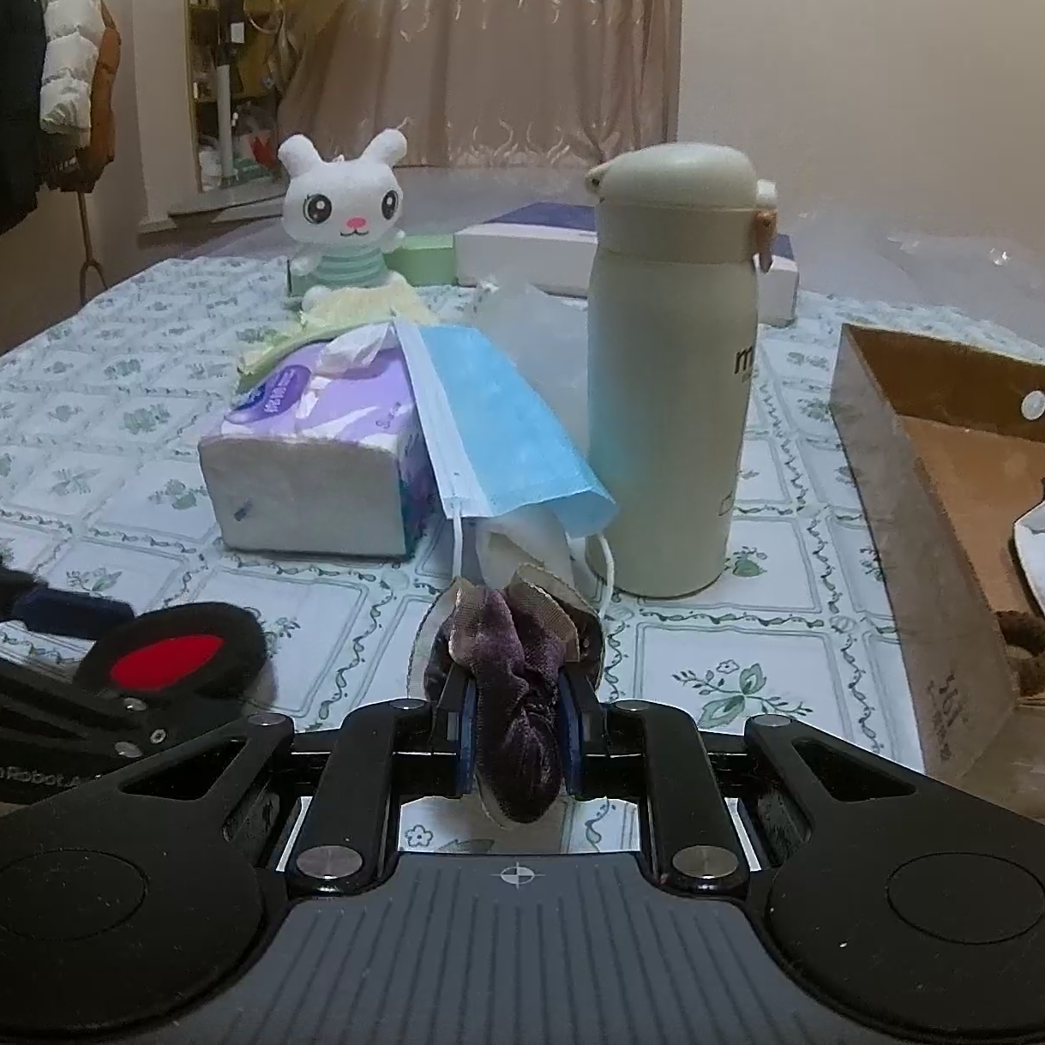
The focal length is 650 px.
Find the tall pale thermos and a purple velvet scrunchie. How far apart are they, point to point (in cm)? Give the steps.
Tall pale thermos: at (669, 377), depth: about 22.2 cm
Purple velvet scrunchie: at (519, 703), depth: about 12.1 cm
Offset in the image plane: about 10.2 cm
Depth offset = 22.2 - 12.1 = 10.1 cm
Distance = sqrt(offset in the image plane^2 + depth offset^2) = sqrt(10.2^2 + 10.1^2) = 14.4 cm
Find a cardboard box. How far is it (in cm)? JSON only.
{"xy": [939, 617], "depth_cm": 20.4}
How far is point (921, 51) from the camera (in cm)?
90.9
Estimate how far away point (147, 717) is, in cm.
16.0
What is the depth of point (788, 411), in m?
0.416
